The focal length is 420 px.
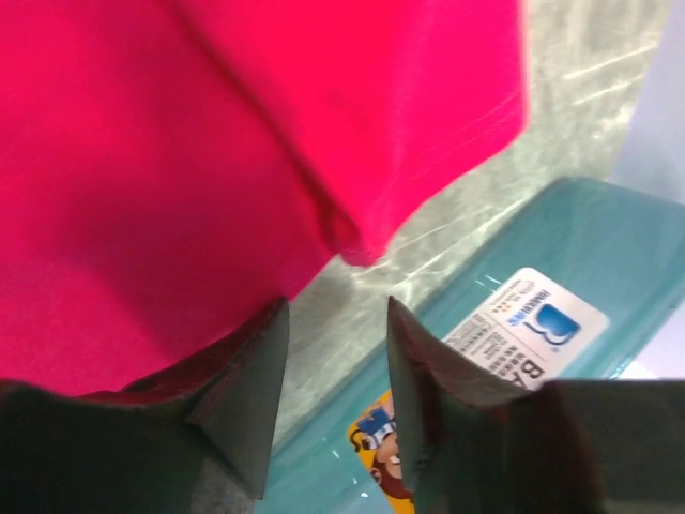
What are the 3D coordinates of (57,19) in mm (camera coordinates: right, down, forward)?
(-48, -38, 68)

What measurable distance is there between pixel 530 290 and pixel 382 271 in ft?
0.252

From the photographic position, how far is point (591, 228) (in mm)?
220

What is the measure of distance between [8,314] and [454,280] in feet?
0.635

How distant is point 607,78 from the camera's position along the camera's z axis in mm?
217

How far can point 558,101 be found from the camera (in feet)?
0.650

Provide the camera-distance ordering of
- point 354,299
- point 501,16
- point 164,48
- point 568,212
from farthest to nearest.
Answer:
1. point 568,212
2. point 354,299
3. point 501,16
4. point 164,48

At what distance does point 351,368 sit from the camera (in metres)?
0.223

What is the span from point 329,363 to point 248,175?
123 millimetres

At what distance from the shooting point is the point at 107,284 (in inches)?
3.97

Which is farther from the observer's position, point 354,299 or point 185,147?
point 354,299

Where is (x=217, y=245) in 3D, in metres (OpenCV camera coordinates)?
(-0.037, -0.003, 0.115)

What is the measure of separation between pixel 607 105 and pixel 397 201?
18.0 cm

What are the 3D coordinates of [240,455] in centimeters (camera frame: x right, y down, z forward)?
(-2.2, 3.9, 8.2)

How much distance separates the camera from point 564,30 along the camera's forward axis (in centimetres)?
16.9

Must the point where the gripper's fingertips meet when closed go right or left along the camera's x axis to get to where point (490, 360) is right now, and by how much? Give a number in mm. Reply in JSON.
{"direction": "right", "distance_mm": 69}

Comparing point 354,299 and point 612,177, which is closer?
point 354,299

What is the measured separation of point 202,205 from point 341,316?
0.098 metres

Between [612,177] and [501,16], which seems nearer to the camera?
[501,16]

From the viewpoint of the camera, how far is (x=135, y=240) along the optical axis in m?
0.099

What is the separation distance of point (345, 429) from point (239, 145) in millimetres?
154

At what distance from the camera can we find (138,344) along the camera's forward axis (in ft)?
0.385

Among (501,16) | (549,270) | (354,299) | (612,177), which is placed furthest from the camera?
(612,177)

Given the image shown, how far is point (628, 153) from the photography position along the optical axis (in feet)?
0.959

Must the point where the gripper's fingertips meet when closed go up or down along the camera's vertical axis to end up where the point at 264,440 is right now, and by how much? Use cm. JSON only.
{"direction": "down", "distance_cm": 2.8}

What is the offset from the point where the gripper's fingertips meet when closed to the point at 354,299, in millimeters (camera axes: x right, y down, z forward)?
(7, 1, 37)

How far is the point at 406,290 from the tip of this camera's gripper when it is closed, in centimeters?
7.2
